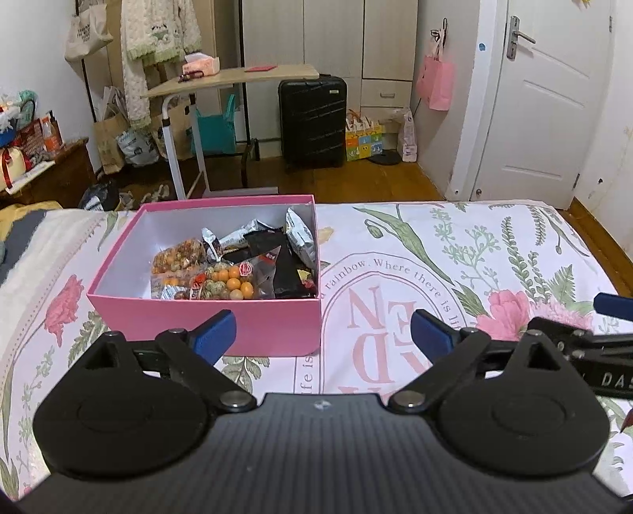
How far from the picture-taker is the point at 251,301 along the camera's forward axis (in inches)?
10.88

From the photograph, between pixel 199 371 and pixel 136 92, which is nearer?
pixel 199 371

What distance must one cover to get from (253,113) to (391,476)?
176.5cm

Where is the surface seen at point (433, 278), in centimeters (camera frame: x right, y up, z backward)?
(17.8, -5.4, -44.1)

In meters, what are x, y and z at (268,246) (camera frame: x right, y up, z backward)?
(-0.071, -0.003, -0.405)

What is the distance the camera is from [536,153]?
1229 mm

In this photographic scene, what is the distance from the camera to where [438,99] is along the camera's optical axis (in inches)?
50.20

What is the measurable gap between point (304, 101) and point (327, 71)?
31.2 centimetres

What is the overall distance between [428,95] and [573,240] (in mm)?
1120

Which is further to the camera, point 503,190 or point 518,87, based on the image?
point 503,190

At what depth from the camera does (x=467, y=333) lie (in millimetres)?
95

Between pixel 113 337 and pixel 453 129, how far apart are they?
1.540 metres

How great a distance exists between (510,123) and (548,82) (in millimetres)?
340

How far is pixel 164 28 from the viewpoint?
965 millimetres

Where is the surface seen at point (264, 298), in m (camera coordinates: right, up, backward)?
(-0.061, -0.059, -0.313)

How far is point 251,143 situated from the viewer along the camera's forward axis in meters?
1.585

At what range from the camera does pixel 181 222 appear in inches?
17.51

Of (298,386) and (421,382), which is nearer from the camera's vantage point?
(421,382)

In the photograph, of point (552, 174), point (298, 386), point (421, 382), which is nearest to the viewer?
point (421, 382)

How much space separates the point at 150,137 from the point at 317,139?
94.2cm

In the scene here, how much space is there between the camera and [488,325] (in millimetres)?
358

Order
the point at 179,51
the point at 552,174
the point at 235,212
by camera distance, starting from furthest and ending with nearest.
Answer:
1. the point at 552,174
2. the point at 179,51
3. the point at 235,212

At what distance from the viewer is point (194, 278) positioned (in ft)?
1.166
